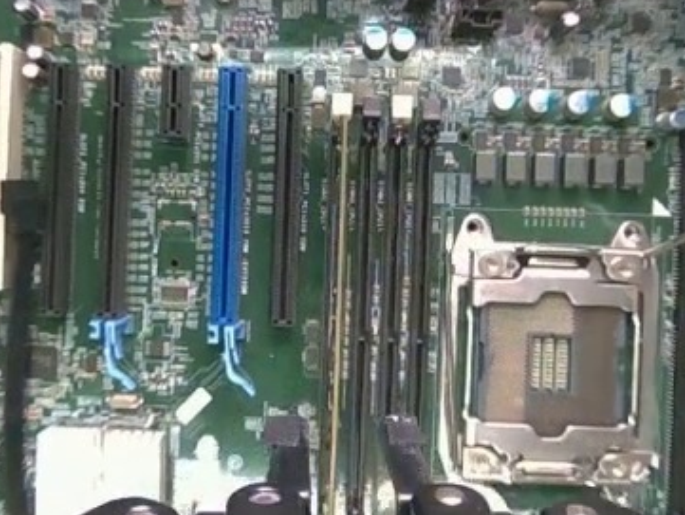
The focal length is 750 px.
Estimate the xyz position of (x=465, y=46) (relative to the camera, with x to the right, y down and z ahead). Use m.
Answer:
(0.044, -0.076, 0.268)

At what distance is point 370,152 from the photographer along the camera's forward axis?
26.5cm

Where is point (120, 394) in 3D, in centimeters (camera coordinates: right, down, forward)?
(-8.0, 4.9, 26.9)

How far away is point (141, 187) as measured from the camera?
26.7cm

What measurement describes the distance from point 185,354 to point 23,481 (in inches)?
2.93

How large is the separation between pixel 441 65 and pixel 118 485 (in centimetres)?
18.8

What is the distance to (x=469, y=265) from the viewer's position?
26.9 cm

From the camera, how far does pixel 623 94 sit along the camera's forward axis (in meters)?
0.269

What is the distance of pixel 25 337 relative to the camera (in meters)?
0.265

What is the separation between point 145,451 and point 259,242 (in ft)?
0.274

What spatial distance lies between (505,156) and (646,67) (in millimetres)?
62

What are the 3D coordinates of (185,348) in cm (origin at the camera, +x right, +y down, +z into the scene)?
(-5.7, 3.3, 27.0)

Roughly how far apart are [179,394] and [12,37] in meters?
0.144

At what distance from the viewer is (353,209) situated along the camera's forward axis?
0.267m

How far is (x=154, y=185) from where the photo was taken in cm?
26.7

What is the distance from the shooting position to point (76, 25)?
26.4 centimetres

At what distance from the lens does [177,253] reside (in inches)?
10.55

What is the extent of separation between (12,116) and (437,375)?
0.576ft
